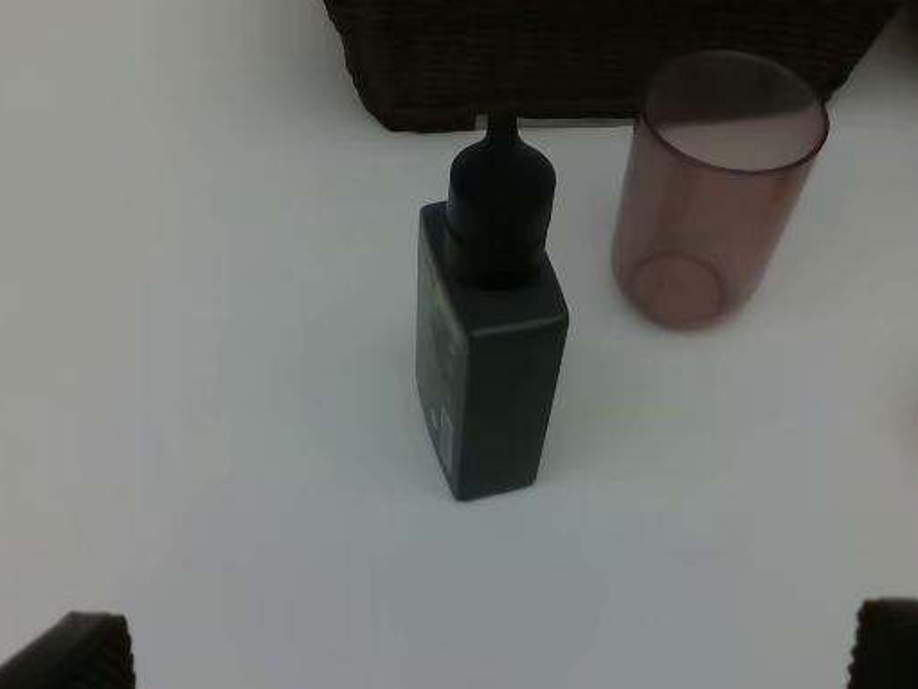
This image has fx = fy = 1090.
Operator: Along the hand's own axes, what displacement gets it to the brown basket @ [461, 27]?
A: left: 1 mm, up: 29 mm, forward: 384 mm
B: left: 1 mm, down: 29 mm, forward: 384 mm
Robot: A: left: 1 mm, up: 29 mm, forward: 384 mm
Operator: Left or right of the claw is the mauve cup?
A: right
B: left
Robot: A: right
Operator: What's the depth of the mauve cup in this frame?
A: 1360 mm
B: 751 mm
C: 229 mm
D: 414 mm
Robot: D: 414 mm
